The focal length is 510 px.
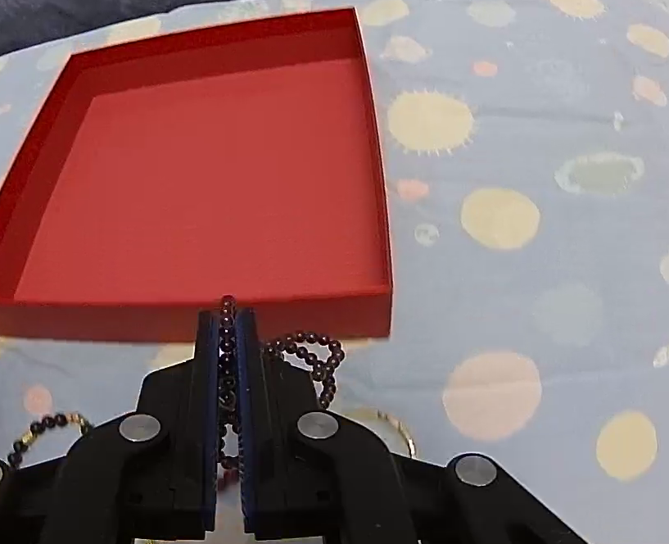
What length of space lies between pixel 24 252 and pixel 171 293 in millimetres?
120

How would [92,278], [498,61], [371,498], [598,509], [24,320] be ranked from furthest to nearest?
[498,61] → [92,278] → [24,320] → [598,509] → [371,498]

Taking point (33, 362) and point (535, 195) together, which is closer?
point (33, 362)

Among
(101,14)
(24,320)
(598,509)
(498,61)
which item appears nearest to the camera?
(598,509)

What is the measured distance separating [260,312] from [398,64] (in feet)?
0.801

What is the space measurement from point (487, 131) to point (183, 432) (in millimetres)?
301

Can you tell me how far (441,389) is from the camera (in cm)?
24.1

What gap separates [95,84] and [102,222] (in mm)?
154

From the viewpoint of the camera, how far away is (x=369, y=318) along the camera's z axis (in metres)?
0.236

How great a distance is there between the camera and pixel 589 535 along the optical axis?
193 millimetres

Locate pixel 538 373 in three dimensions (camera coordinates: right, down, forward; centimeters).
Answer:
(10.4, 5.2, 23.9)

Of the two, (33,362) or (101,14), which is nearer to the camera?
(33,362)

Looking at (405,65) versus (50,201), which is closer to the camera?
(50,201)

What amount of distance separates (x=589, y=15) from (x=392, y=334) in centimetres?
36.6

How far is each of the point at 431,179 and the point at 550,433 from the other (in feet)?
0.547

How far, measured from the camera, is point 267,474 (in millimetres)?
77

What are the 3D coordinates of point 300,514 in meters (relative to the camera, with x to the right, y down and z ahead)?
(-0.003, 0.037, 0.072)

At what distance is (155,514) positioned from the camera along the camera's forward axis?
6.8 cm

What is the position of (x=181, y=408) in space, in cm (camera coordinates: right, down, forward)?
(-2.7, 2.6, 8.9)

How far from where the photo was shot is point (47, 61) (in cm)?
44.9

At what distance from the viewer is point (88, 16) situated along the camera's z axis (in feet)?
2.596

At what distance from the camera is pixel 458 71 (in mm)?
363

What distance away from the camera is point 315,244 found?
0.957 ft
